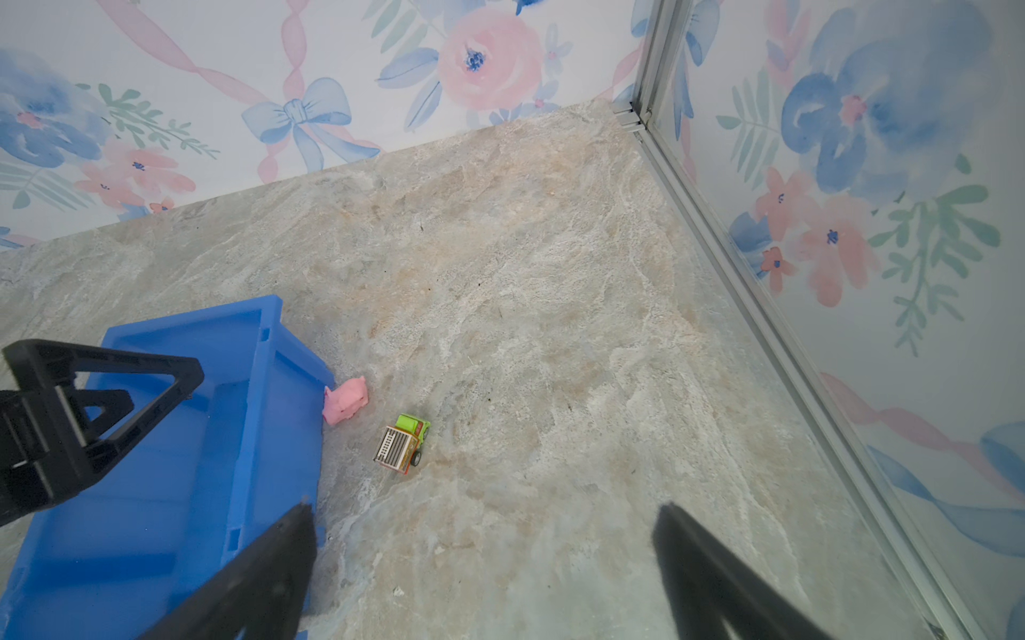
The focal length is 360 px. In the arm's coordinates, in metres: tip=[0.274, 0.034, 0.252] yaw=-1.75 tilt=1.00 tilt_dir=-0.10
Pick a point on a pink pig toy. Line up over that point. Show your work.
Pink pig toy: pixel (343, 401)
Going straight down, the gripper lands at: (518, 536)
Error right in the image ≈ -0.161 m
Error up in the image ≈ 0.107 m
Image right, in the arm's axes = (cos(yaw), sin(yaw)) = (cos(-1.75), sin(-1.75)) = (-0.178, -0.984)
Image up, in the arm's axes = (-sin(yaw), cos(yaw)) = (0.984, -0.178)
Move = error right × image right + error up × image up = -0.161 × (-0.178, -0.984) + 0.107 × (0.984, -0.178) = (0.134, 0.139) m
Goal = tip + move = (0.274, 0.034) + (0.134, 0.139) = (0.408, 0.173) m
Length of the move = √(0.134² + 0.139²) = 0.193 m
Lined up before moving (within 0.02 m)? 0.193 ≥ 0.02, so no
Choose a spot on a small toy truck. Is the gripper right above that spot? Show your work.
Small toy truck: pixel (403, 436)
Going straight down, the gripper lands at: (518, 536)
Error right in the image ≈ -0.095 m
Error up in the image ≈ 0.072 m
Image right, in the arm's axes = (cos(yaw), sin(yaw)) = (cos(-1.75), sin(-1.75)) = (-0.178, -0.984)
Image up, in the arm's axes = (-sin(yaw), cos(yaw)) = (0.984, -0.178)
Move = error right × image right + error up × image up = -0.095 × (-0.178, -0.984) + 0.072 × (0.984, -0.178) = (0.088, 0.081) m
Goal = tip + move = (0.274, 0.034) + (0.088, 0.081) = (0.362, 0.115) m
Length of the move = √(0.088² + 0.081²) = 0.120 m
Lined up (within 0.02 m)? 0.120 ≥ 0.02, so no
